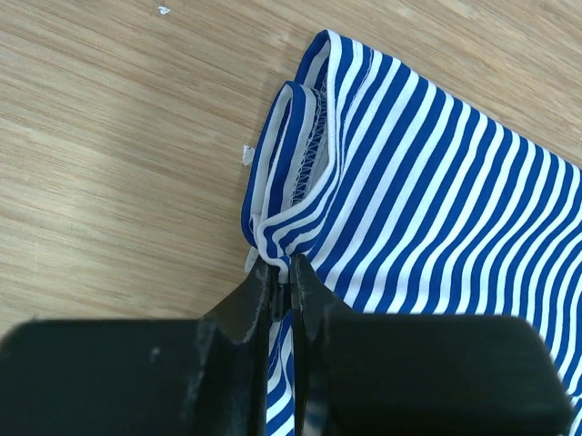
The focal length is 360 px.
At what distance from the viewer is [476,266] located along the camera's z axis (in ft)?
0.571

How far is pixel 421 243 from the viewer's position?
0.164 m

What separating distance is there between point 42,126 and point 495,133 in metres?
0.185

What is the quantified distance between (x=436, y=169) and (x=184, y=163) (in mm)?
108

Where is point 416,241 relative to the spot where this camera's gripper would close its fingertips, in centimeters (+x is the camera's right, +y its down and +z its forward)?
(6.0, -0.9, 1.3)

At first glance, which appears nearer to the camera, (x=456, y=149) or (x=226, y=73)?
(x=226, y=73)

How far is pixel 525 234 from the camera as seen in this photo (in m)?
0.176

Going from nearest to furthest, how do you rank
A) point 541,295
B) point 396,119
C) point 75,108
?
point 75,108 → point 396,119 → point 541,295

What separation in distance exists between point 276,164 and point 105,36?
0.249 feet

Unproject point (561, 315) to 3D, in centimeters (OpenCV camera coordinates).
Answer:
(14.7, 5.2, 19.2)

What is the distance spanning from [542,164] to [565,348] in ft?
0.350

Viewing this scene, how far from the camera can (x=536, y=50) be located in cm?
16.0

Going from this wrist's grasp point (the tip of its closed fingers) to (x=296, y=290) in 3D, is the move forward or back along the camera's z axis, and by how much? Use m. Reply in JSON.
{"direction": "back", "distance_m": 0.045}

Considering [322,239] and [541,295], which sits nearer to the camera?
[322,239]

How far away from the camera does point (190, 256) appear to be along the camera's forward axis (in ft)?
0.478

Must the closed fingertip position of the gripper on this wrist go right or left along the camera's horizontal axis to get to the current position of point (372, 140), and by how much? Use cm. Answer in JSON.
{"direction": "right", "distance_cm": 3.7}

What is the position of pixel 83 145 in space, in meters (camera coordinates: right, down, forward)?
(-0.077, -0.027, 0.131)

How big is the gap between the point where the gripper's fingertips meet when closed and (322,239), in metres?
0.019

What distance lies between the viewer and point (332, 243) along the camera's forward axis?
0.154 meters

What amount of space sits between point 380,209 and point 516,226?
0.075 meters

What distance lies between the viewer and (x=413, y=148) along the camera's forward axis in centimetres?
15.2

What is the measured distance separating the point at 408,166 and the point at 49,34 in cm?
14.4

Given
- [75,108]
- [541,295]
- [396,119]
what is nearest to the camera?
[75,108]

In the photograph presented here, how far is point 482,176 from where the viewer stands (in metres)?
0.163

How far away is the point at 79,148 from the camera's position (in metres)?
0.130

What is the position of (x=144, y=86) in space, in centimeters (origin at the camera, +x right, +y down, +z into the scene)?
(-5.5, -4.9, 13.1)

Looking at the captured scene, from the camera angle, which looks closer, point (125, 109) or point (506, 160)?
point (125, 109)
